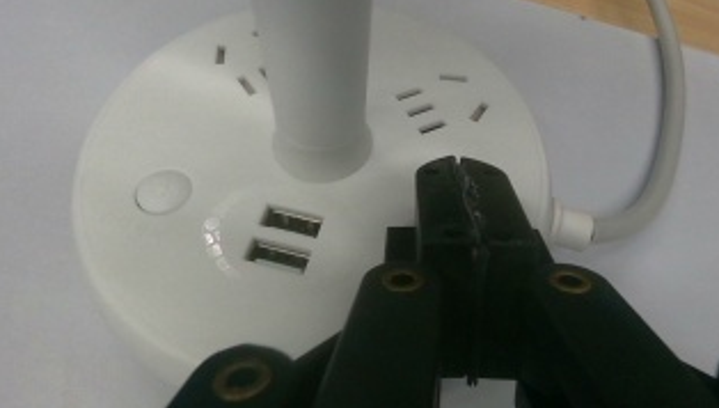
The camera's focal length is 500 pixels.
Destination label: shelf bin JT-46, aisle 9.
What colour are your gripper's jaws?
Black.

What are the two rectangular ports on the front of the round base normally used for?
They are USB ports, normally used for charging or powering devices.

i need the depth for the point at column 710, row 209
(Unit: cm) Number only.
15.4

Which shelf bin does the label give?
JT-46.

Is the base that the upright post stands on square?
No, the base under the post is round.

